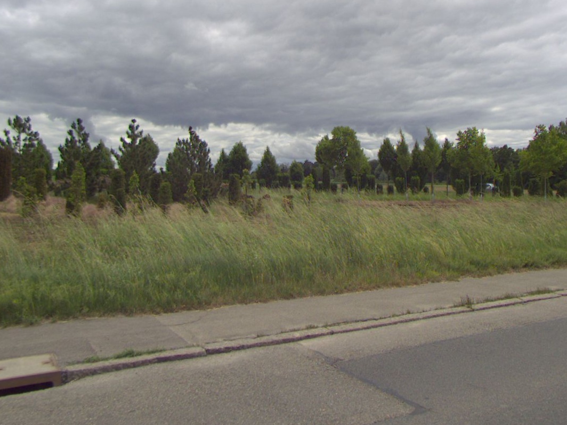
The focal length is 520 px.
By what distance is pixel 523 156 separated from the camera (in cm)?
3818

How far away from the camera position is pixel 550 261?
987 cm

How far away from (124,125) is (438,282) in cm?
2284

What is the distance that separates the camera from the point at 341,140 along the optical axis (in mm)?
36338

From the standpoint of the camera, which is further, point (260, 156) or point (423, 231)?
point (260, 156)

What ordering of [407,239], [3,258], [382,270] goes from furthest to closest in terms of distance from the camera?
1. [407,239]
2. [382,270]
3. [3,258]

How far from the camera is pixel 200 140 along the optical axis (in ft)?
88.4

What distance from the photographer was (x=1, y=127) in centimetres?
2724

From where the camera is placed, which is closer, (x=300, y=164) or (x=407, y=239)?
(x=407, y=239)

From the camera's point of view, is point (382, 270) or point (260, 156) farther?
point (260, 156)

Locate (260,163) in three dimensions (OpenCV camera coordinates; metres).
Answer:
(-2.39, -5.08, 55.57)

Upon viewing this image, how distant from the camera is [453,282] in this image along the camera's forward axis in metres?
7.84

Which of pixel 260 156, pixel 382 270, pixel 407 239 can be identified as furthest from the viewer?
pixel 260 156

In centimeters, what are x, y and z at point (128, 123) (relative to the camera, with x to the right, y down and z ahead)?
(-804, -442, 2700)

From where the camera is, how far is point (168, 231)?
8.06 metres

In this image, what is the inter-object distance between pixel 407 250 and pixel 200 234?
3.49 meters

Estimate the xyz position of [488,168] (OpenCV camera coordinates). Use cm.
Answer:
(2227, -461, 5674)

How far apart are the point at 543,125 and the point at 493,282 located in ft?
111

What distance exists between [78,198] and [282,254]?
31.3ft

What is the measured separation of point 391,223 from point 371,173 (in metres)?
41.0

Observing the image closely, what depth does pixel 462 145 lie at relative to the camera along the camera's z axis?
37361 millimetres

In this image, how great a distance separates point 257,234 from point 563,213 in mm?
10003

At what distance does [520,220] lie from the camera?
1360 centimetres
